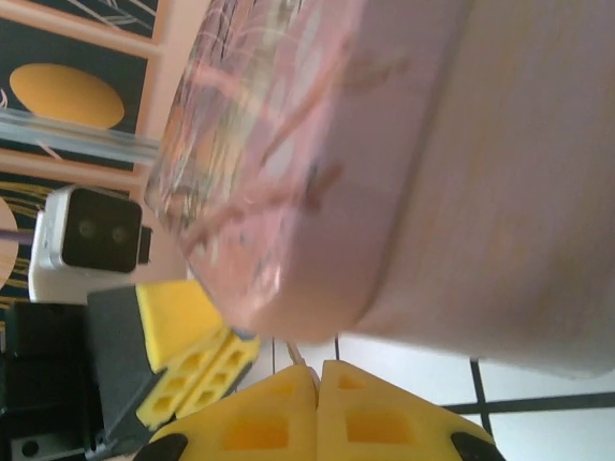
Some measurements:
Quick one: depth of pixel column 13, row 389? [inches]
Roughly 6.3 in.
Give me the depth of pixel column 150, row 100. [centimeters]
Roughly 75.8 cm.
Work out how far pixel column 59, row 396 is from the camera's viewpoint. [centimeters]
Roughly 16.9 cm.
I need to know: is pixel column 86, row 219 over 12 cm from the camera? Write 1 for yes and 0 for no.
1
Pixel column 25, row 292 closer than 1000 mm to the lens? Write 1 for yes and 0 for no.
1
